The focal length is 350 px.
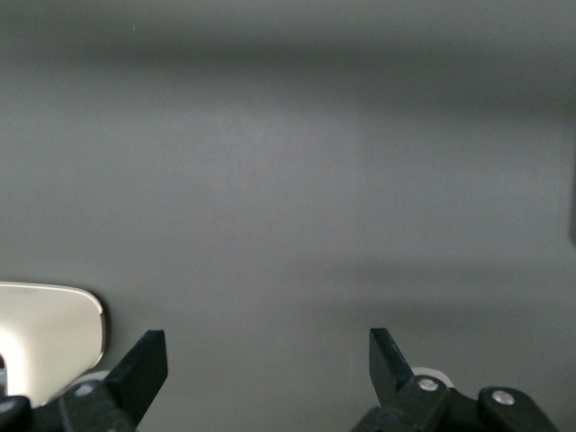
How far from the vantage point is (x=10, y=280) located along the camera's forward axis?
1.941 feet

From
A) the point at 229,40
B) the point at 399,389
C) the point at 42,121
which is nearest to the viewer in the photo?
the point at 399,389

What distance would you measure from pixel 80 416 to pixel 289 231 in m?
0.454

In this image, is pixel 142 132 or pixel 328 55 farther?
pixel 142 132

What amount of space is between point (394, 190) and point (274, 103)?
0.733ft

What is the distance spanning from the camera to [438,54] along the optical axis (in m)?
0.501

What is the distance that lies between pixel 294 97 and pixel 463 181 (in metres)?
0.281

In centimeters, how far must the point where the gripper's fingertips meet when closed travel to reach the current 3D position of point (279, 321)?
40.5

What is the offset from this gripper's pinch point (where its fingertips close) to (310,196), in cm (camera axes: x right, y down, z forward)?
(4.1, -9.8, 37.1)

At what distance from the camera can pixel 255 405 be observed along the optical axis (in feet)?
1.880

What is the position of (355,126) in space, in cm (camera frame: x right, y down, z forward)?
(9.6, -13.9, 52.0)

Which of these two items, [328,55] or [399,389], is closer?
[399,389]

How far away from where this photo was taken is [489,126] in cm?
50.4

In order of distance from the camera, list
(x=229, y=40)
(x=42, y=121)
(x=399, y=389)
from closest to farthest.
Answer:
(x=399, y=389)
(x=229, y=40)
(x=42, y=121)

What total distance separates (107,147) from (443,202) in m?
0.530

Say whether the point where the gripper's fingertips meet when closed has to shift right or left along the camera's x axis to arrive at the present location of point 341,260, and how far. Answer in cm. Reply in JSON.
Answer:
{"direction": "right", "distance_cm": 8.9}

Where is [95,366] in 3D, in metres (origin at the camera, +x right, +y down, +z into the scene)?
(-0.333, 0.251, 0.590)

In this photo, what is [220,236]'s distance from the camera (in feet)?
1.814

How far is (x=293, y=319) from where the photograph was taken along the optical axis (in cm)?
55.4

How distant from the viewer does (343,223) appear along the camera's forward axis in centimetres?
53.4

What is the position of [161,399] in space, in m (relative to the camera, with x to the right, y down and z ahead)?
(-0.219, 0.304, 0.587)

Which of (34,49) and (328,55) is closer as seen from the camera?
(328,55)

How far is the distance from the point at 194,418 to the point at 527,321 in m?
0.555

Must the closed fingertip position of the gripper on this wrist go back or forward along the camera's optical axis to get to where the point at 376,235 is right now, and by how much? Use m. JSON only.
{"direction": "forward", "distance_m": 0.367}

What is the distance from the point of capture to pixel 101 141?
0.556m

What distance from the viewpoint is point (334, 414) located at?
562mm
